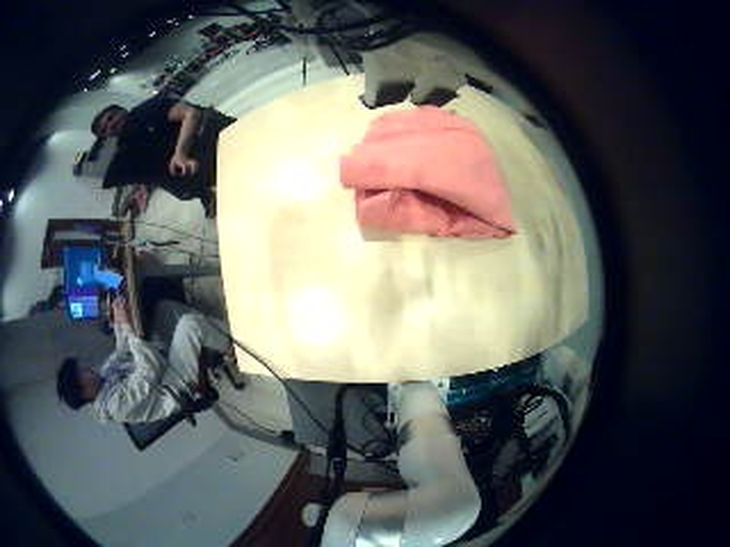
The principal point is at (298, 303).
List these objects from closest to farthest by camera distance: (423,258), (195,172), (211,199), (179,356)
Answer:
(423,258) < (195,172) < (179,356) < (211,199)

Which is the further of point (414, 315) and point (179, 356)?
point (179, 356)

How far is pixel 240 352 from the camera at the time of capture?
0.419 metres

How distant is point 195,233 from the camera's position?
1543 mm

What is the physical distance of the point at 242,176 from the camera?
35.8cm

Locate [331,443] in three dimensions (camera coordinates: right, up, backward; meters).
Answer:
(0.054, -0.228, -0.225)

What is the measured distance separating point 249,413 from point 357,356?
1.721 metres

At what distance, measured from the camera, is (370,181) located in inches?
6.50

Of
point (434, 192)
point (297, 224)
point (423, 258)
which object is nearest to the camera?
point (434, 192)

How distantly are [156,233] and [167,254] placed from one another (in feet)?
1.937

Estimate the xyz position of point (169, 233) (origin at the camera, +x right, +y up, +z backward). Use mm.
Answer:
(-1659, 903, -1778)

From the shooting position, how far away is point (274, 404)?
137.8 centimetres

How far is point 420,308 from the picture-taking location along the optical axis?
248mm

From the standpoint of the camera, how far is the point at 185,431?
1.307 m

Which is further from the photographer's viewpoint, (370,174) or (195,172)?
(195,172)

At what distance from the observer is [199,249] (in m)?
1.553

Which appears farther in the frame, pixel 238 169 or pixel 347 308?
pixel 238 169

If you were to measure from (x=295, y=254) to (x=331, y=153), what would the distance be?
223 mm

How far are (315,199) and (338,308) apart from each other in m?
0.215

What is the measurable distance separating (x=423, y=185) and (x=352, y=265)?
6.62 inches

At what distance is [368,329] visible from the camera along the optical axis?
28.9 centimetres

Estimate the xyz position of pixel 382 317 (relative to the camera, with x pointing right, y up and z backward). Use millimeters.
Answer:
(145, -26, -277)

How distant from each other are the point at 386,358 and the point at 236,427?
6.778ft
